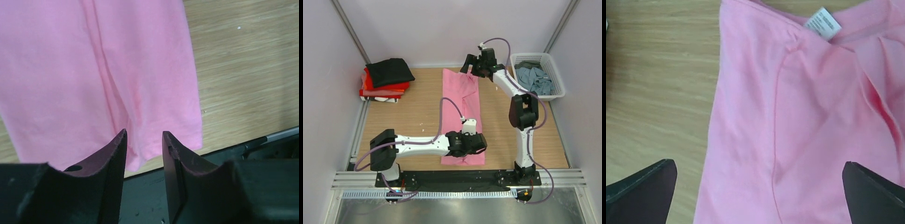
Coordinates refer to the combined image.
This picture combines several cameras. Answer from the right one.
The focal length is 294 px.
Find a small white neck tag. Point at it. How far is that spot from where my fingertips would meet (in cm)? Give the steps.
Where the fingertips would meet: at (757, 166), depth ≈ 14.9 cm
Small white neck tag: at (823, 23), depth ≈ 27.8 cm
Ahead = object depth - fingertip depth = 27.8 - 14.9 = 12.9 cm
Right of the fingertips ≈ 6.1 cm
Down from the fingertips ≈ -12.1 cm
Straight-line distance = √(ahead² + right² + down²) = √(12.9² + 6.1² + (-12.1)²) = 18.7 cm
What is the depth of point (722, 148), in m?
0.338
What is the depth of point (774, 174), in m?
0.303
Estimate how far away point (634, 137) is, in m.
0.418
